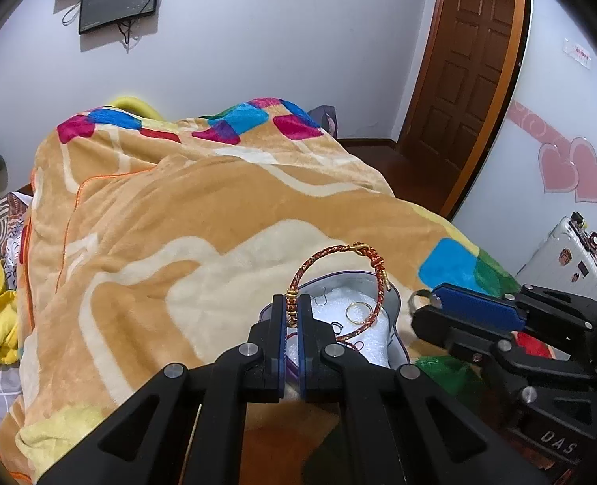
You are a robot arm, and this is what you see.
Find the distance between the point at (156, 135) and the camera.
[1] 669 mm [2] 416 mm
[2] 416 mm
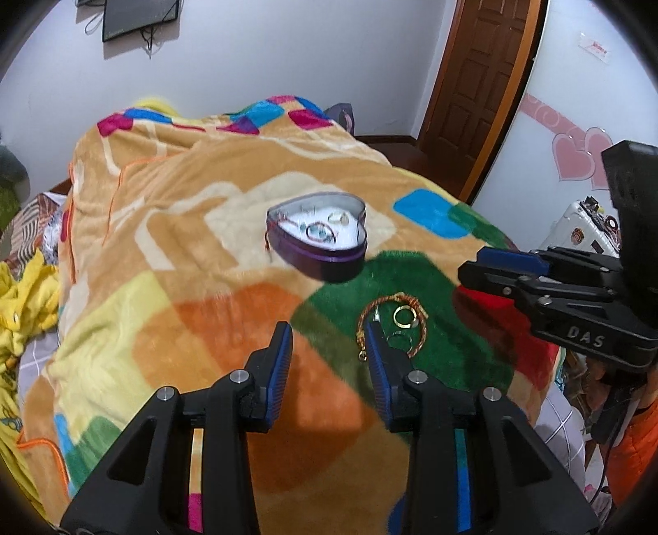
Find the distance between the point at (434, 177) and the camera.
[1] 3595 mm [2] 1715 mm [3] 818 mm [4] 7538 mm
[2] 1715 mm
